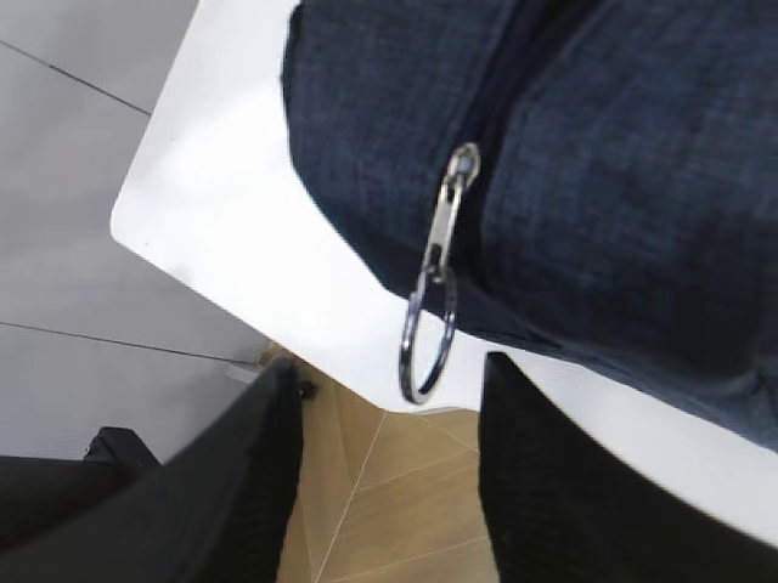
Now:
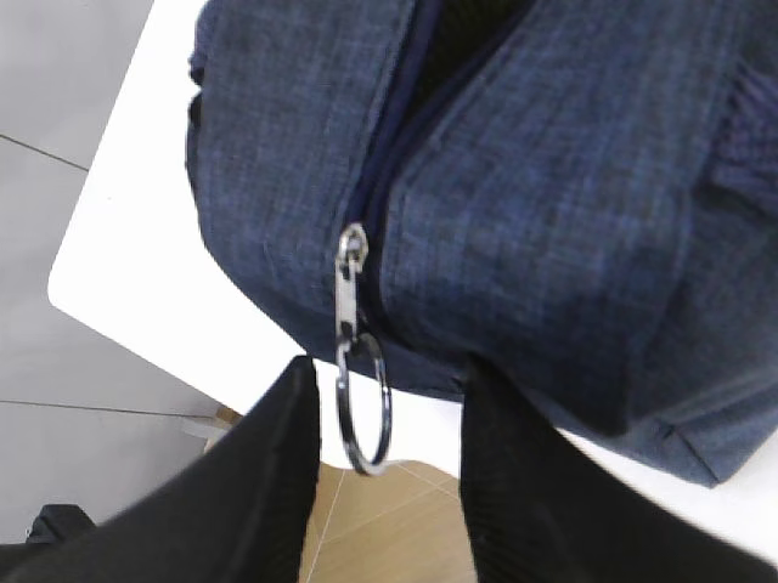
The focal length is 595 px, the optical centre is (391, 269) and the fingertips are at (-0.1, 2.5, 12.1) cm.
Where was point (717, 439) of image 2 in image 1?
out of view
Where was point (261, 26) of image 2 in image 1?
out of view
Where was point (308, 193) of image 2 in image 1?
[414, 112]
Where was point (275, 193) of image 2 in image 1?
[377, 111]
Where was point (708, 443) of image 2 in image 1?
out of view
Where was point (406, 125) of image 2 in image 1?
[532, 44]
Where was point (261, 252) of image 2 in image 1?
[354, 172]
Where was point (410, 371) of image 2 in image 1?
[482, 314]
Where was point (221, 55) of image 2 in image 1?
out of view
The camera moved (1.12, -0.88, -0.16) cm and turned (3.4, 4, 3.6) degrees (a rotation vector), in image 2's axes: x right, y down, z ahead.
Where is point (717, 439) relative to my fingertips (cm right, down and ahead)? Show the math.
Match in image 1: out of view, so can't triangulate
Depth ≈ 16.2 cm
Right of the camera = (x - centre x) · depth / focal length = (717 - 391) · 16.2 / 595 = 8.9 cm
Down from the camera = (y - centre y) · depth / focal length = (439 - 269) · 16.2 / 595 = 4.6 cm
From the fingertips = (right, down, depth) - fingertips = (8.9, 4.6, 16.2) - (-0.1, 2.5, 12.1) = (9.0, 2.1, 4.1) cm
Would closing now pinch that exact spot? no
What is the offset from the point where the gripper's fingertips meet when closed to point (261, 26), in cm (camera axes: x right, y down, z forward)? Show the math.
Match in image 1: out of view, so can't triangulate
Depth ≈ 13.3 cm
Right of the camera = (x - centre x) · depth / focal length = (261 - 391) · 13.3 / 595 = -2.9 cm
Down from the camera = (y - centre y) · depth / focal length = (26 - 269) · 13.3 / 595 = -5.4 cm
From the fingertips = (right, down, depth) - fingertips = (-2.9, -5.4, 13.3) - (-0.1, 2.5, 12.1) = (-2.8, -7.9, 1.2) cm
Would closing now pinch that exact spot? no
